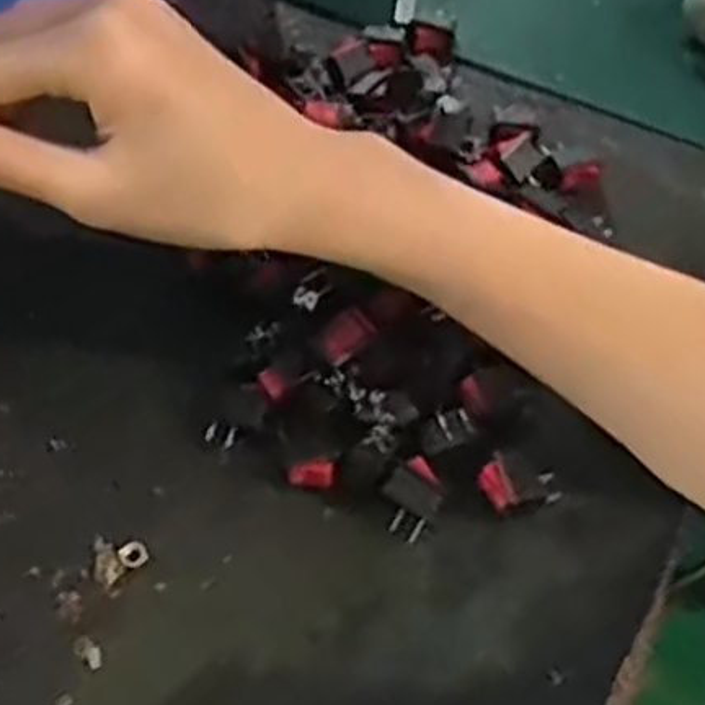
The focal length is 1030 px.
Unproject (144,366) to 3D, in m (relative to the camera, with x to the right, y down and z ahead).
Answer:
(-0.074, 0.005, 0.365)

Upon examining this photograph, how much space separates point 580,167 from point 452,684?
20.9 centimetres

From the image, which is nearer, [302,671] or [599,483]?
[302,671]

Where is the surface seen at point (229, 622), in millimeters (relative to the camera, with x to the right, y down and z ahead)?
(-39, 84, 323)

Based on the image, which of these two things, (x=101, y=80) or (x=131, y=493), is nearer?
(x=101, y=80)

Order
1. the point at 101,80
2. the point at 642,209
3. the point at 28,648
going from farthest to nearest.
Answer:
the point at 642,209
the point at 28,648
the point at 101,80

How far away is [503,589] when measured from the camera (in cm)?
34.1

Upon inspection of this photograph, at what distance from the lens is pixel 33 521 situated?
338 millimetres

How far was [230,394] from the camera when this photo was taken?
14.04 inches

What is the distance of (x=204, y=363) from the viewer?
1.194 feet

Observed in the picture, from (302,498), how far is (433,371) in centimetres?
6.4

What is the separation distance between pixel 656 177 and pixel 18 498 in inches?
11.16

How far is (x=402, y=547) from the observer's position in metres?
0.34

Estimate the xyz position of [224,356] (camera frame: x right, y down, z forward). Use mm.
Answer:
(-45, 1, 364)

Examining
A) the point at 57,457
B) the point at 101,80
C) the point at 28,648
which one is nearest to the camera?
the point at 101,80

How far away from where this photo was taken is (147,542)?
0.34 meters

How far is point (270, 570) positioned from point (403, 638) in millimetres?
47

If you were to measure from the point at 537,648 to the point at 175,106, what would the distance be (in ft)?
0.66

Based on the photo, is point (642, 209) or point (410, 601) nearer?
point (410, 601)

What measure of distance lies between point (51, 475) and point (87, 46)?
0.479 ft

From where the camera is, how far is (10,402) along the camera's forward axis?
0.36 metres

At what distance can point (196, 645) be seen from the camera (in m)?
0.32

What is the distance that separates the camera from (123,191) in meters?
0.29
